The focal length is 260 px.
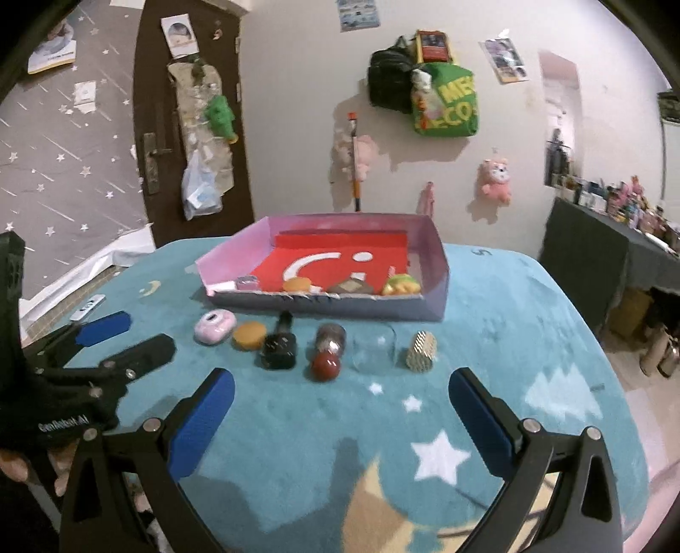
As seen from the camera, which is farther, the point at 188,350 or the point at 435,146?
the point at 435,146

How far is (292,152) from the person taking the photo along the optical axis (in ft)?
4.28

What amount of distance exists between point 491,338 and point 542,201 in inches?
55.37

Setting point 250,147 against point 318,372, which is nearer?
point 318,372

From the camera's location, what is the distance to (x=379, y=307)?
0.915 ft

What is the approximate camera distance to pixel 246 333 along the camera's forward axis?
26.4 centimetres

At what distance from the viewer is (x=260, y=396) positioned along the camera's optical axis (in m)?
0.21

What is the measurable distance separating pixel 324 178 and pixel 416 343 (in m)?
1.33

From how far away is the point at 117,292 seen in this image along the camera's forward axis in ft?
1.36

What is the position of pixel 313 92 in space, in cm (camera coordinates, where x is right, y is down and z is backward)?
(-14.3, -108.7, -108.7)

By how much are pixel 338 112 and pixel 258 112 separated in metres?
0.48

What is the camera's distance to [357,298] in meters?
0.27

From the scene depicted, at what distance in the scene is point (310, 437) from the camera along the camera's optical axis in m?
0.17

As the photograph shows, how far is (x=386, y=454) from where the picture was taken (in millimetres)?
159

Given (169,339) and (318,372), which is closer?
(169,339)

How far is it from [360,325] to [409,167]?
3.959ft

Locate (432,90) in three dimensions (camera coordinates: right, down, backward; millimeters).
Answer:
(400, -891, -824)

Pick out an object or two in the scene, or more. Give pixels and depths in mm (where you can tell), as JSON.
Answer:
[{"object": "tray", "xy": [434, 304], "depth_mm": 267}, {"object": "glass", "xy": [374, 349]}]
